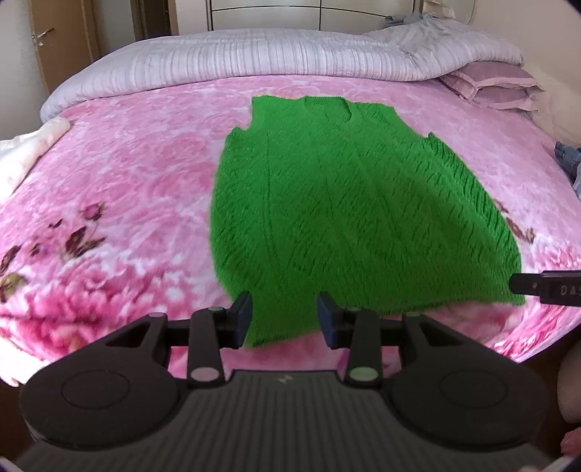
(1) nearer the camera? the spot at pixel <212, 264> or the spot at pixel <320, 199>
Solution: The spot at pixel <212, 264>
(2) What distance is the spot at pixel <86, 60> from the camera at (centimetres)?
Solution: 129.6 centimeters
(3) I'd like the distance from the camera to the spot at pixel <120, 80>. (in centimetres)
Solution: 63.5 centimeters
